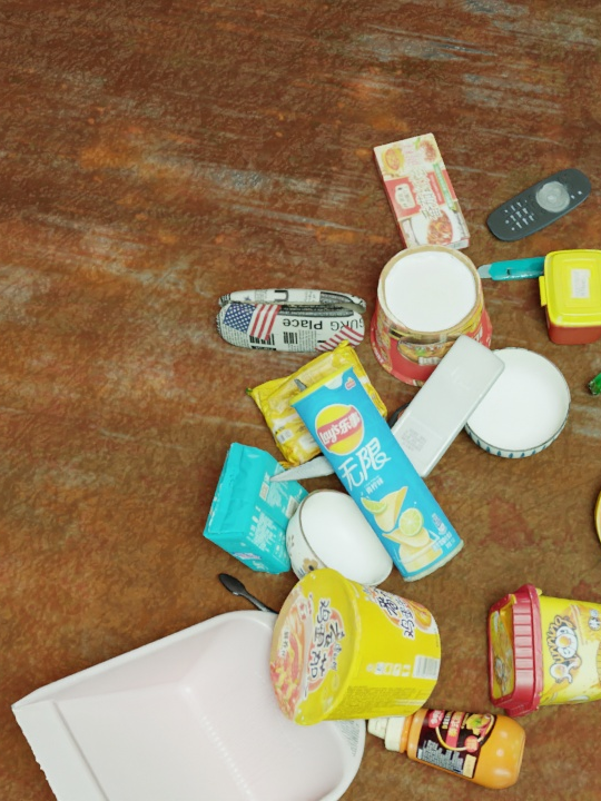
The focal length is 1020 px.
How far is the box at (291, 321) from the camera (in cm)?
112.2
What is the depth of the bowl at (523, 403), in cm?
108.4
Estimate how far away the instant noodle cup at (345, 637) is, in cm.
93.8
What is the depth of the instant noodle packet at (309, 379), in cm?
109.7
